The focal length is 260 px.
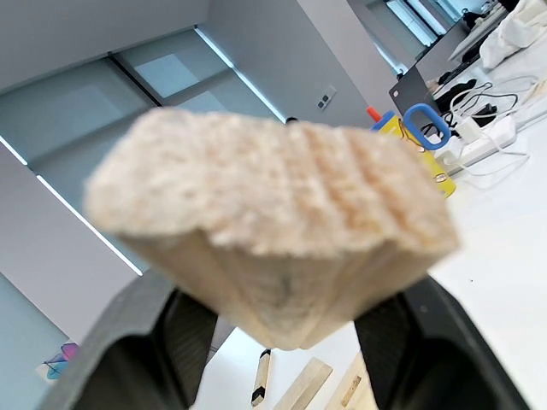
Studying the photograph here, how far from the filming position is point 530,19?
33.90 inches

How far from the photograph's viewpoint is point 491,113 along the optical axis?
0.659 metres

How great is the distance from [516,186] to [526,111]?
278mm

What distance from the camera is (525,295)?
0.817ft

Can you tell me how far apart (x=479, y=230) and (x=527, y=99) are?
17.05 inches

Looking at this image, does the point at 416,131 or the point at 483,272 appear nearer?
the point at 483,272

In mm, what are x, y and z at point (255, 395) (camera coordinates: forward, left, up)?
(462, 37, -318)

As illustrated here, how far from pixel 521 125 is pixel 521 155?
0.121m

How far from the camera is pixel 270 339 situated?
9.5cm

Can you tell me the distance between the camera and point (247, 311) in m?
0.068

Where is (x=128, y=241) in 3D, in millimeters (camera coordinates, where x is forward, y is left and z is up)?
(44, 25, -4)

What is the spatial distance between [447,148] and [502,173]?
0.146m

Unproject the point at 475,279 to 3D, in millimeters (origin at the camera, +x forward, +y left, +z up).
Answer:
(310, -237, -75)

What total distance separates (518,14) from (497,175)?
916 millimetres

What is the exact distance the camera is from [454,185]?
52.5 cm

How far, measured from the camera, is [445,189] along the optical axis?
52.1 cm

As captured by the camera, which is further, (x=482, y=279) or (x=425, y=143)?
(x=425, y=143)

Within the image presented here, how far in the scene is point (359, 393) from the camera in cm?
27.9

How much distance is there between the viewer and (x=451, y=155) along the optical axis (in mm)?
558

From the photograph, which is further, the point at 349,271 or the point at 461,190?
the point at 461,190

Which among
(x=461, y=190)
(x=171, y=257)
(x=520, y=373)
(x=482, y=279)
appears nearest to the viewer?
(x=171, y=257)

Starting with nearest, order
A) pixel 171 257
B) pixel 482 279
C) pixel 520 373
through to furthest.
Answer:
pixel 171 257
pixel 520 373
pixel 482 279

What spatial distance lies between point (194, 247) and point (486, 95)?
1110mm
